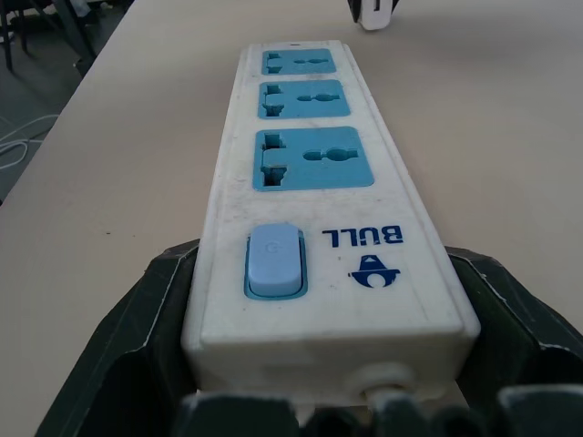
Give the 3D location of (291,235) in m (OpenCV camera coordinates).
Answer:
(0.001, 0.004, 0.075)

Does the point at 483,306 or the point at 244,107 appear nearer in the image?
the point at 483,306

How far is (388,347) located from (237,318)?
0.028m

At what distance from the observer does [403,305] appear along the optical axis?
2.59 inches

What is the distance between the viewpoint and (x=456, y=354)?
66mm

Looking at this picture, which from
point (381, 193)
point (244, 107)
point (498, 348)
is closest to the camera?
point (498, 348)

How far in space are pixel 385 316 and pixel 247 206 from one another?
4.2 cm

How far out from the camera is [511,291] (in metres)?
0.065

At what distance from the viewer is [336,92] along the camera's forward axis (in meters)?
0.137

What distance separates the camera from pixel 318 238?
0.078 meters

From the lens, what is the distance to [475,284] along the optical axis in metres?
0.069

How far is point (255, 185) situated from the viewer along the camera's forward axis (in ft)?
0.309

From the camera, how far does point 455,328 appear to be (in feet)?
0.206

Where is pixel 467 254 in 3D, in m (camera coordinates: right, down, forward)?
(0.039, 0.008, 0.077)

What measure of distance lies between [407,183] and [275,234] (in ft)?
0.132

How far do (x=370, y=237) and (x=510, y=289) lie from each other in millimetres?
28

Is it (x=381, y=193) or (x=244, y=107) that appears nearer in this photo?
(x=381, y=193)

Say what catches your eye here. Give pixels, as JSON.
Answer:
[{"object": "charger", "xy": [373, 10]}]
